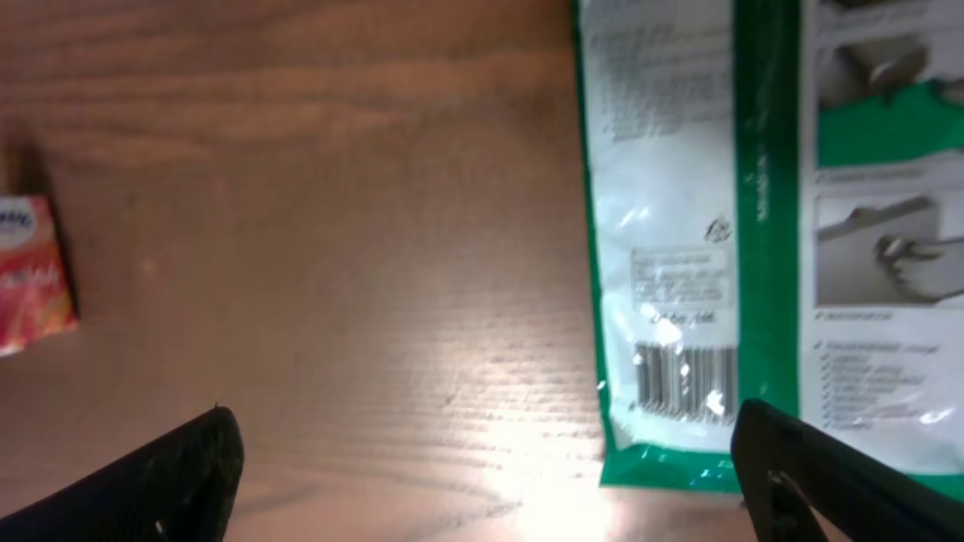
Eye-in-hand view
If someone at the camera is told to take the leftmost of the two, which do they pick, the barcode or the pinched orange packet at column 38, row 315?
The pinched orange packet
Sweeping a vertical line from the image's left edge toward its right, would it reach the pinched orange packet at column 38, row 315 before the barcode?
Yes
